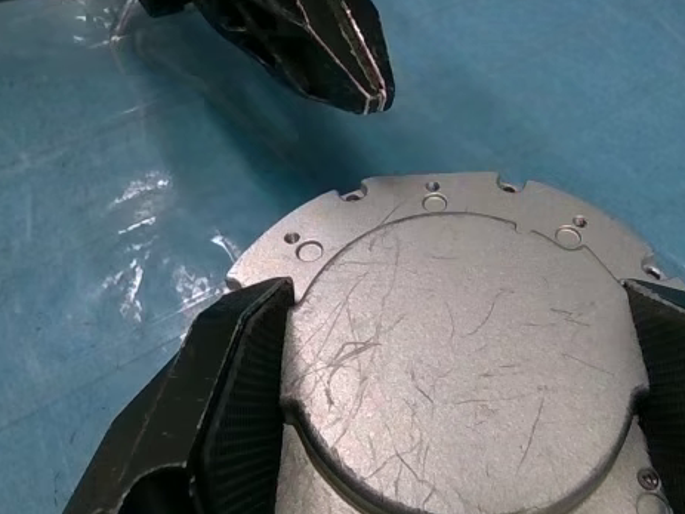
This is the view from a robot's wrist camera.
**Depth of the lid located at (453, 360) from the viewer?**
0.089 m.

**I want to know how far the lid located at (453, 360) is from the spot at pixel (679, 465).**
0.034 m.

**Depth of the spot at pixel (679, 465) from the viewer?**
0.077 m.

**What distance separates the spot at pixel (545, 187) from the camera?**
0.117 m.

**What distance separates the spot at pixel (179, 255) from the spot at pixel (684, 65)?**
0.189 m.

**If I'm looking through this camera, how far away is the spot at pixel (636, 77)?**
0.200 m.

**Determine the distance from the spot at pixel (509, 113) to the spot at pixel (545, 187).**
0.083 m.

